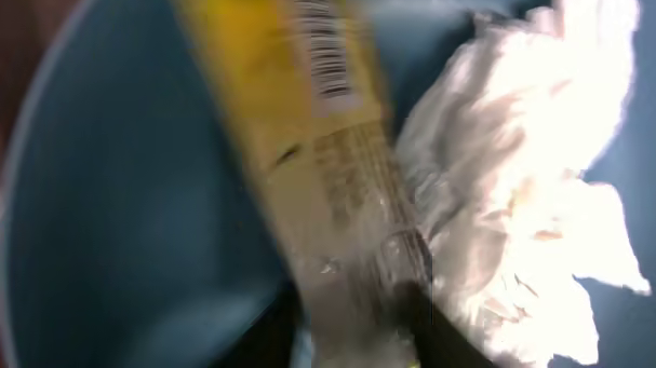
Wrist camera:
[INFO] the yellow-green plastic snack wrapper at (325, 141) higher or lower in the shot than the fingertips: higher
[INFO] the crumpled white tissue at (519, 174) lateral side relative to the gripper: right
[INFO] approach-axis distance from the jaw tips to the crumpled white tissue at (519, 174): 2.4 centimetres
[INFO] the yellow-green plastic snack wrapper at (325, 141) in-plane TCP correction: left by 0.4 centimetres, up by 4.4 centimetres
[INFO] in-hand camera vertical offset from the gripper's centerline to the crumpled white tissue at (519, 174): up by 2.6 centimetres
